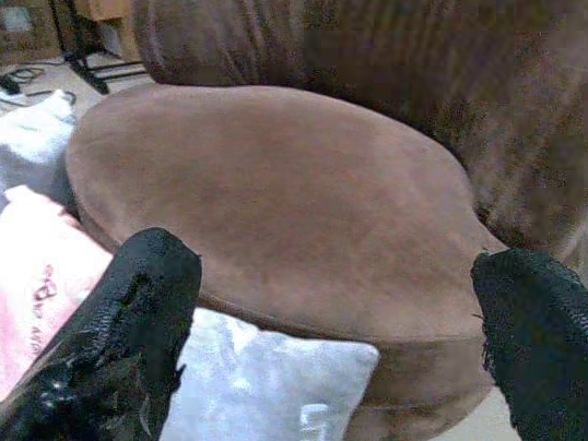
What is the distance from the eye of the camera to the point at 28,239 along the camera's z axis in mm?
539

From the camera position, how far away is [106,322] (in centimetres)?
6.7

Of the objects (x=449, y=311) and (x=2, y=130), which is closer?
(x=449, y=311)

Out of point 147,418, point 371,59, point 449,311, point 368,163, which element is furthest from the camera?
point 371,59

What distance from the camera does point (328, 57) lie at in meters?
0.846

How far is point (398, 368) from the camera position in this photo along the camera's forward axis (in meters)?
0.461

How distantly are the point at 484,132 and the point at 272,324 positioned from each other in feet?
1.240

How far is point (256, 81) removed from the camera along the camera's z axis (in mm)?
911

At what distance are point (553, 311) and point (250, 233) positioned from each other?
425 millimetres

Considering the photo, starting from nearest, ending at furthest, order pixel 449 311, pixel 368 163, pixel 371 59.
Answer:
1. pixel 449 311
2. pixel 368 163
3. pixel 371 59

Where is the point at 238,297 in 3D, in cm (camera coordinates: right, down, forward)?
(-5.5, 7.9, 45.3)

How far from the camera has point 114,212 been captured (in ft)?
1.792

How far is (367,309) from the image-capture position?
442mm

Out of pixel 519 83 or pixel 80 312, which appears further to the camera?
pixel 519 83

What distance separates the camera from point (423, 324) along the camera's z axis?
17.44 inches

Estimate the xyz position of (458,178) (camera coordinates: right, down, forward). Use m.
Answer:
(0.237, -0.060, 0.632)

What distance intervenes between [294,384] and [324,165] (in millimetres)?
313

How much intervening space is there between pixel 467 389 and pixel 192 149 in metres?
0.465

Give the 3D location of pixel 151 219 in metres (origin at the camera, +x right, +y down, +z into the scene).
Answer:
(-0.164, 0.000, 0.517)

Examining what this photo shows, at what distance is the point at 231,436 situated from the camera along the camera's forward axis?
353 mm

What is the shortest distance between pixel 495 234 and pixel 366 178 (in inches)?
6.79

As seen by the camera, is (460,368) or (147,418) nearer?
(147,418)

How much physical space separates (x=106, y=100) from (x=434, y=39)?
22.52 inches
